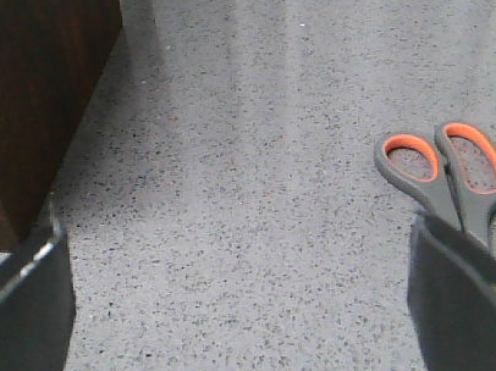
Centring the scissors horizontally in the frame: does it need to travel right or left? Left
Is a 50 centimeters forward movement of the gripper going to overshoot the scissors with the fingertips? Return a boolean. True
